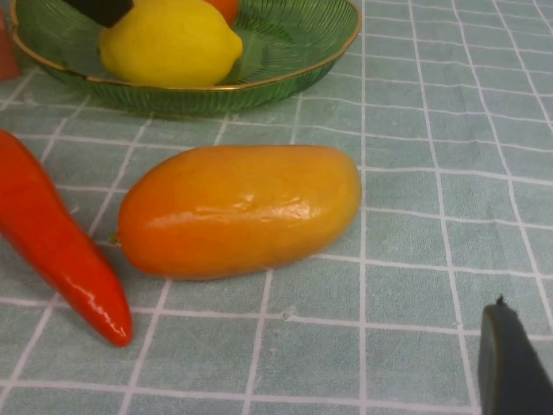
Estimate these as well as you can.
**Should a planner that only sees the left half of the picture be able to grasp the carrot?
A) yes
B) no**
A) yes

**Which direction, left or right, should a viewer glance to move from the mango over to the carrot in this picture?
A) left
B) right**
A) left

